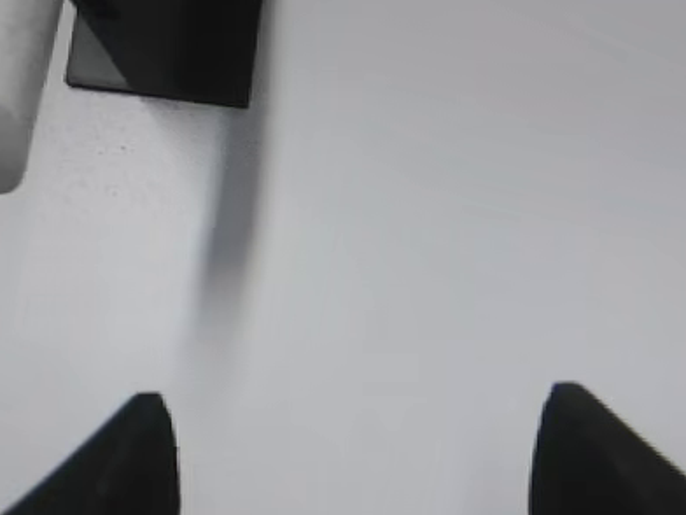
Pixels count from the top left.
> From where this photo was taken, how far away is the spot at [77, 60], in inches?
approximately 14.6 inches
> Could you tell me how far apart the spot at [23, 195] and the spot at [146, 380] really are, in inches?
approximately 3.7 inches
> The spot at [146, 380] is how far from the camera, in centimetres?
approximately 35.0 centimetres
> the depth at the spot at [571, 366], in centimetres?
approximately 34.8 centimetres
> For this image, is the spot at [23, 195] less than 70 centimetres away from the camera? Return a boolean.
true
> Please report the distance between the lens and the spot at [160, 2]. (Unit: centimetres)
approximately 32.9 centimetres
